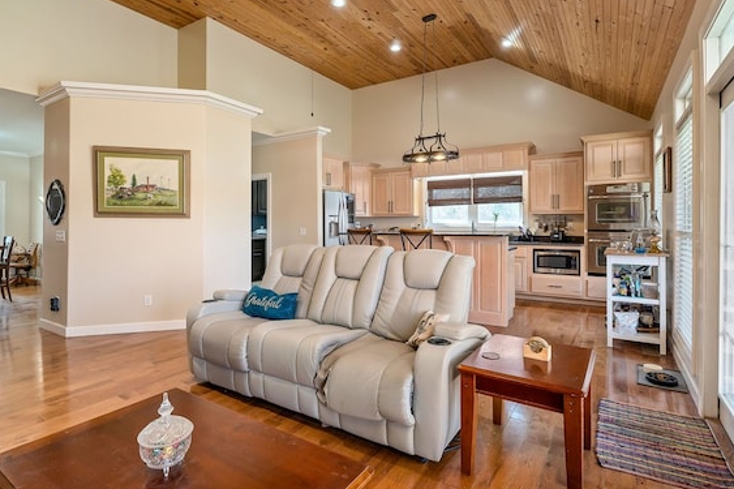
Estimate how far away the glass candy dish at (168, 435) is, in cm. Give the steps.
Endpoints: (164, 393), (167, 478)
True span ≈ 28.1 cm
Span in pixels = √((167 − 164)² + (478 − 393)²) = 85 px
Focal length ≈ 410 px
Depth = focal length × true span ÷ span in pixels = 410 × 28.1 ÷ 85 = 135.5 cm
